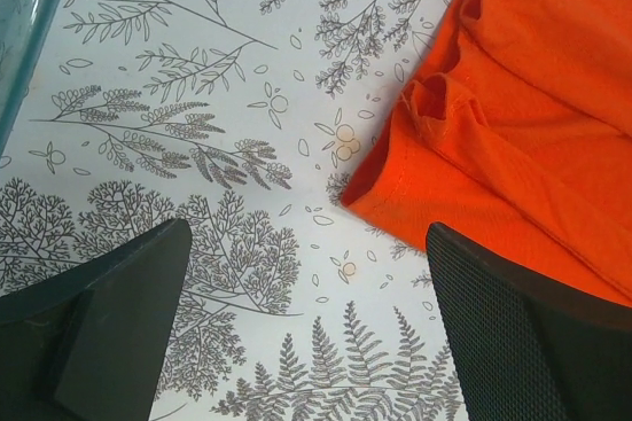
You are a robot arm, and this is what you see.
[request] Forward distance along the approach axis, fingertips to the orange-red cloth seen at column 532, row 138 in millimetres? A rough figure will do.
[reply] 100 mm
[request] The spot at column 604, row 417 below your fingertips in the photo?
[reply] yes
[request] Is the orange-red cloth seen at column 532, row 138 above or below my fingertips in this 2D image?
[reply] above
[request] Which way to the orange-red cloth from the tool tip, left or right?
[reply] right
